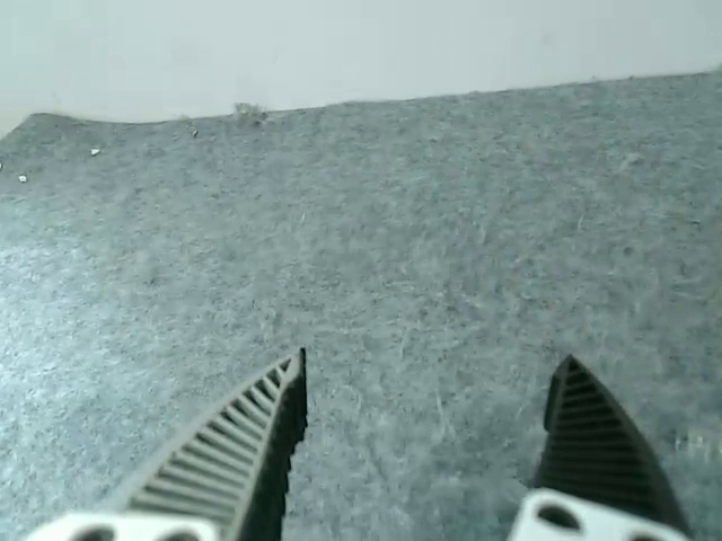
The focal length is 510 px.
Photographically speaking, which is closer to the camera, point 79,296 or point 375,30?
point 79,296

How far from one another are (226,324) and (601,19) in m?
0.346

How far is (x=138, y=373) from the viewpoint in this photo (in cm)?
26.5

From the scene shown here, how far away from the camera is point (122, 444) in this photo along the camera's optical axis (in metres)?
0.243

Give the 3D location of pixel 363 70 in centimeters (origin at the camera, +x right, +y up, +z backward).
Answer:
(0.3, 17.9, -44.7)

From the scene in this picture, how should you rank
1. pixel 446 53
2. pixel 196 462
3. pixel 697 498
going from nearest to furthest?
pixel 196 462
pixel 697 498
pixel 446 53

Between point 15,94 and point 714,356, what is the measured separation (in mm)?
679

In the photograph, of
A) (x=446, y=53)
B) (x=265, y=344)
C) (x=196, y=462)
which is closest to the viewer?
(x=196, y=462)

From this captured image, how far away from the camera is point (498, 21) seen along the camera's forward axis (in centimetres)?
39.4

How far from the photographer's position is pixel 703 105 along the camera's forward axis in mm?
320

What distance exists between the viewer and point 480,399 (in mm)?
230

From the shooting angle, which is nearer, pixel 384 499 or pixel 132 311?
pixel 384 499

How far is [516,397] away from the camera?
0.228 meters

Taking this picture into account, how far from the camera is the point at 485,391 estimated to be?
9.12 inches

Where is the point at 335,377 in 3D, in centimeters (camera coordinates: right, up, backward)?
(-1.2, -5.0, -24.7)

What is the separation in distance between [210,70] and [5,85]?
0.253 metres

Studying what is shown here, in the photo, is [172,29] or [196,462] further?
[172,29]

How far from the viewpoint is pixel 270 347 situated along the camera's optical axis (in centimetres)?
26.3

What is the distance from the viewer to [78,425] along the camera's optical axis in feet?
0.829

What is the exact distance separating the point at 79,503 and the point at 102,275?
0.137 metres

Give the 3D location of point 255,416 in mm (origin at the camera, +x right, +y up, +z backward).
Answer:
(-20, -27, -96)

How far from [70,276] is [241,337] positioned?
0.436 feet

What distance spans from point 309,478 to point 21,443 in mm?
149
